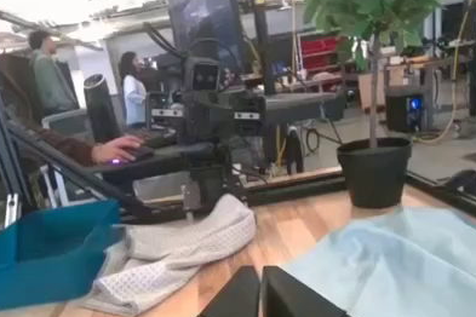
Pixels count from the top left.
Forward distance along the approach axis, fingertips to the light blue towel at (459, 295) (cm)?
22.4 centimetres

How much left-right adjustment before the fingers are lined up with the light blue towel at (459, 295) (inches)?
right by 8.5 inches

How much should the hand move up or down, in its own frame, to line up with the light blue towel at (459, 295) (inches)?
down by 5.8 inches

